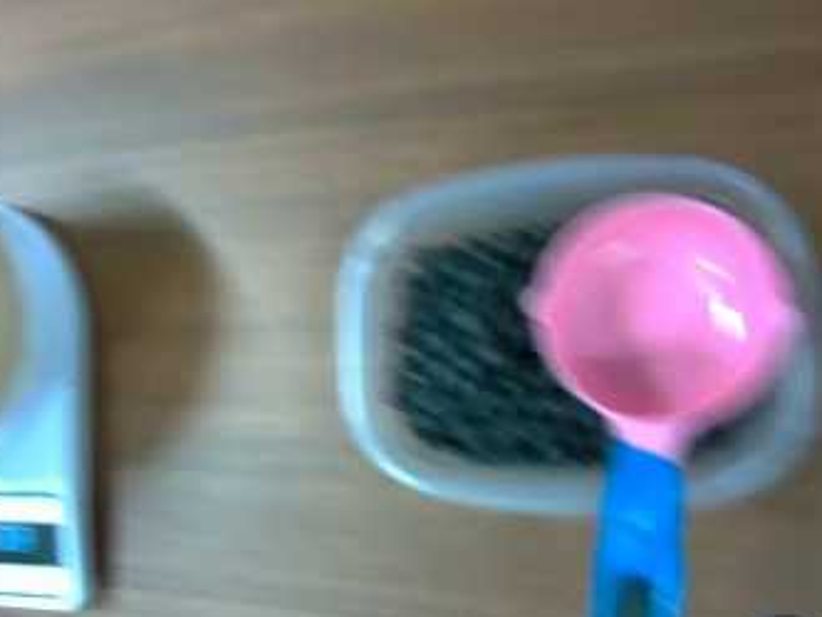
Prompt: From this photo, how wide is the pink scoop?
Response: Best guess: 79 millimetres.

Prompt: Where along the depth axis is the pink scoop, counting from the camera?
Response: Approximately 272 millimetres.

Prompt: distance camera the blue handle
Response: The camera is 261 millimetres from the blue handle.

